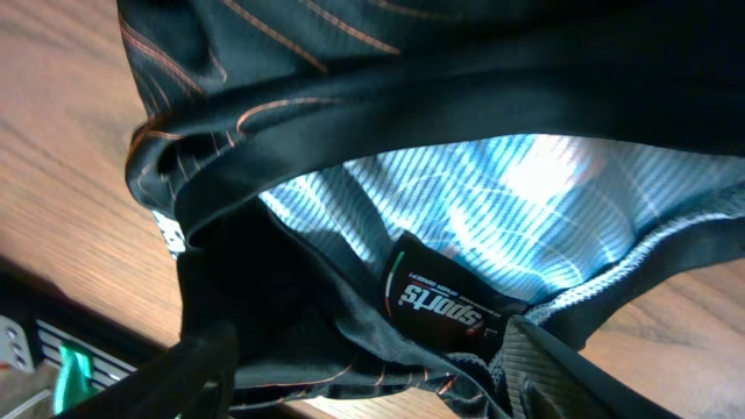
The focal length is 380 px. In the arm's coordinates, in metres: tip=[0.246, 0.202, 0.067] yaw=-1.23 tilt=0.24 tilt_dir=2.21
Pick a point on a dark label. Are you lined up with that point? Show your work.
Dark label: pixel (446, 309)
Going straight down, the gripper lands at: (394, 259)
Gap right in the image ≈ 0.019 m
Gap up in the image ≈ -0.021 m
Image right, in the arm's axes = (cos(yaw), sin(yaw)) = (cos(-1.23), sin(-1.23)) = (0.334, -0.942)
Image up, in the arm's axes = (-sin(yaw), cos(yaw)) = (0.942, 0.334)
Move = gap right × image right + gap up × image up = 0.019 × (0.334, -0.942) + (-0.021) × (0.942, 0.334) = (-0.013, -0.025) m
Target = tip + move = (0.246, 0.202) + (-0.013, -0.025) = (0.233, 0.177) m
Distance to move = √((-0.013)² + (-0.025)²) = 0.028 m
Lined up (within 0.02 m)? 0.028 ≥ 0.02, so no
